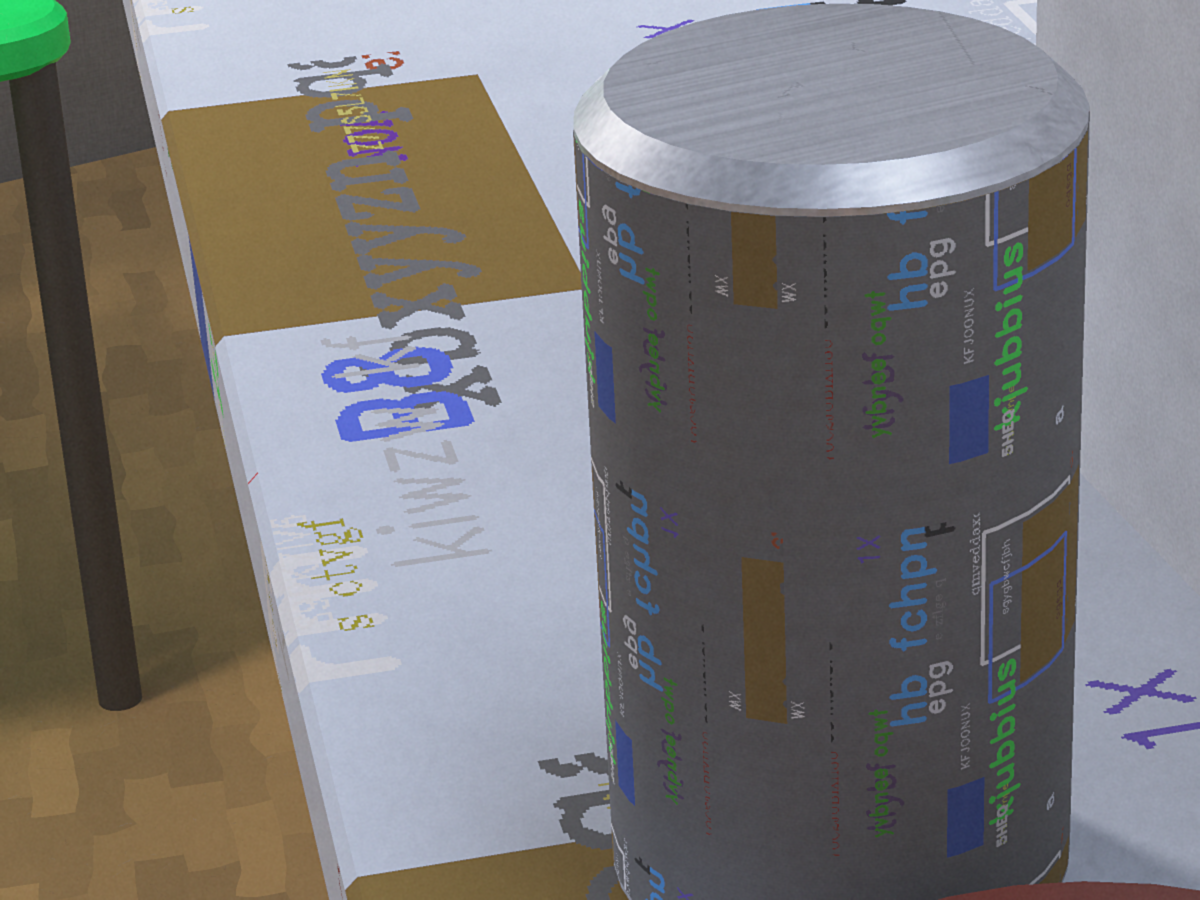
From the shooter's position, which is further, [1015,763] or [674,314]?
[1015,763]

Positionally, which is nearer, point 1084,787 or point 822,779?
point 822,779

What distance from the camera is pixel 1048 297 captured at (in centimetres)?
38.3

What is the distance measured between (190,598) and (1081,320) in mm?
1720

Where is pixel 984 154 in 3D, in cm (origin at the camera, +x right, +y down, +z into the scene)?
(4.6, -3.6, 36.9)

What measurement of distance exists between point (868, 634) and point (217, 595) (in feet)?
5.630

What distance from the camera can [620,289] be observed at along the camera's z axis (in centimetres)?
38.5

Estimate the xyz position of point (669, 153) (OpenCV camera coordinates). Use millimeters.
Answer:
(8, -36, 373)

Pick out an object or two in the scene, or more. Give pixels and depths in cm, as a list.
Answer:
- can [835,451]: 37.9 cm

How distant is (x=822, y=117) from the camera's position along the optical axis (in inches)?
14.94

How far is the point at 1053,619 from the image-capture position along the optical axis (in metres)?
0.407

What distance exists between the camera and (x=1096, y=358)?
1.758 feet

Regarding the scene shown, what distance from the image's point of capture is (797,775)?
0.402 metres

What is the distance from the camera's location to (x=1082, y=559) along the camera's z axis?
0.524m

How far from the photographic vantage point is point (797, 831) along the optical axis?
15.98 inches

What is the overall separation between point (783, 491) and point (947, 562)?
2.4cm

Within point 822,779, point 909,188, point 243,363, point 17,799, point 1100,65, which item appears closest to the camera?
point 909,188

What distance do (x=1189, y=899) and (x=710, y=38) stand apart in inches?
5.08
